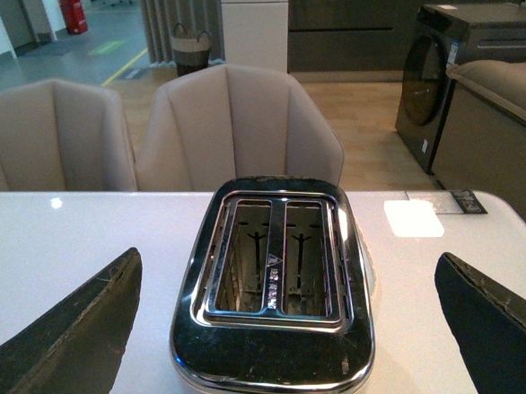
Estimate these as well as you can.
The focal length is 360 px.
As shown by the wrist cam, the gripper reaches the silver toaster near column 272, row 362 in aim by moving down.
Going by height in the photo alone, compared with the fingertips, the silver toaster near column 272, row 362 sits lower.
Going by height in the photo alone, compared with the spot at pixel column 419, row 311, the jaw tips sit higher.
